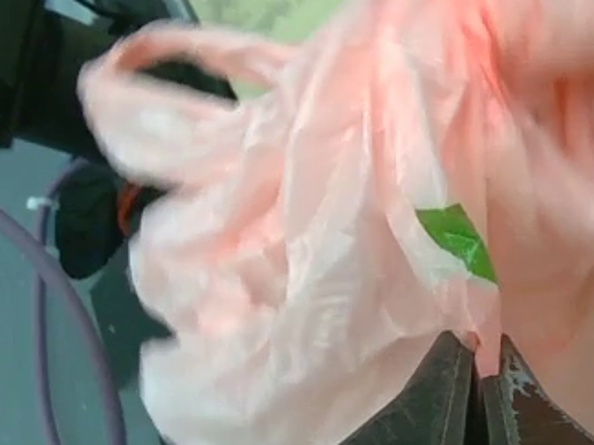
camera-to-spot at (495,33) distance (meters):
0.142
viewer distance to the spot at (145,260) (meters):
0.188
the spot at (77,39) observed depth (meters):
0.393
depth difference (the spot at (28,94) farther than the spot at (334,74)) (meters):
0.229
